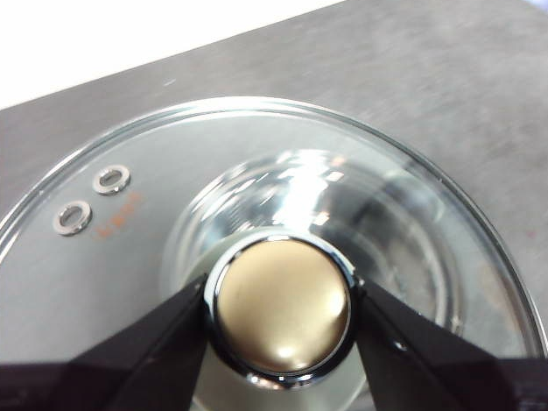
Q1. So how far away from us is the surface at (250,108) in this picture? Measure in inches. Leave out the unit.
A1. 9.3

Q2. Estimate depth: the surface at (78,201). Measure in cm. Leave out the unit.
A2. 21.3

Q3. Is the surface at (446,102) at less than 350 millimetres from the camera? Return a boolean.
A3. false

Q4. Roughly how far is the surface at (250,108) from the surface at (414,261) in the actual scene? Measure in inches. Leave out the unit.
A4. 5.0

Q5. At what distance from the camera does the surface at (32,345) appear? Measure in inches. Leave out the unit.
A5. 16.7

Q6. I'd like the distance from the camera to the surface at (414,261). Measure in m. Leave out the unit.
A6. 0.203

